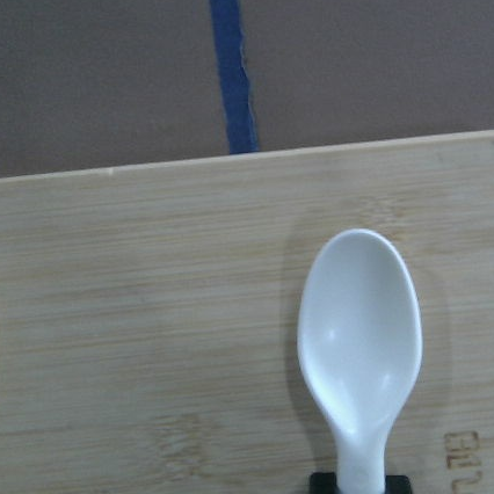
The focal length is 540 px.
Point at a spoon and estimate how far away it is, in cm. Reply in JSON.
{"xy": [360, 340], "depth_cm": 14.7}
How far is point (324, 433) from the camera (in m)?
0.15
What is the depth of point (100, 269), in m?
0.15
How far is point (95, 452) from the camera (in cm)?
15.3
